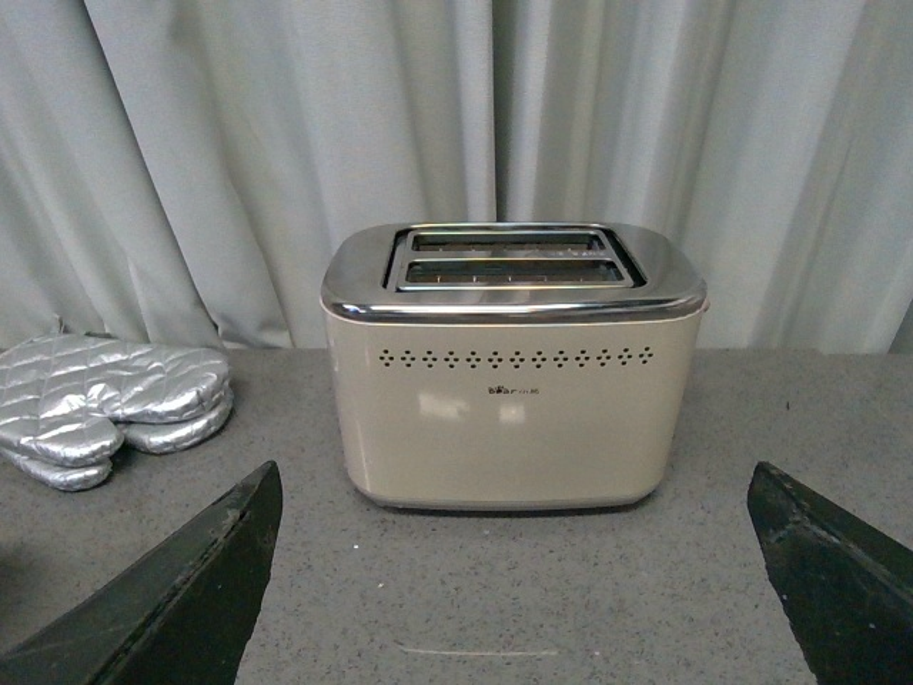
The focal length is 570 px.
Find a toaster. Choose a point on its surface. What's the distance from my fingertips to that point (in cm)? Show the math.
Where the fingertips would meet: at (501, 477), depth: about 10.0 cm
Toaster: at (514, 371), depth: about 35.3 cm
Forward = object depth - fingertip depth = 35.3 - 10.0 = 25.3 cm
Right of the fingertips: about 2.7 cm
Down from the fingertips: about -0.9 cm
Total distance = sqrt(forward^2 + right^2 + down^2) = sqrt(25.3^2 + 2.7^2 + (-0.9)^2) = 25.5 cm
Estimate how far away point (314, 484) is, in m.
0.464
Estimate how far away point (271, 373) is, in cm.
60.5
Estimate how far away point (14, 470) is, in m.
0.484
